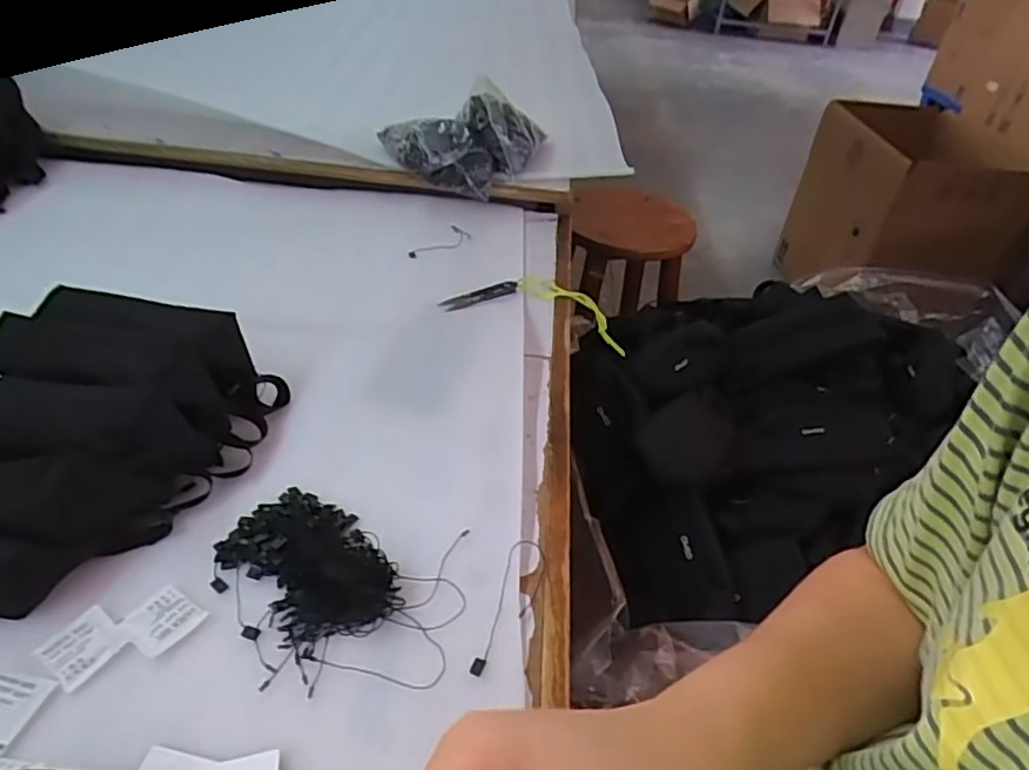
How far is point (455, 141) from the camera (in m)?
0.831
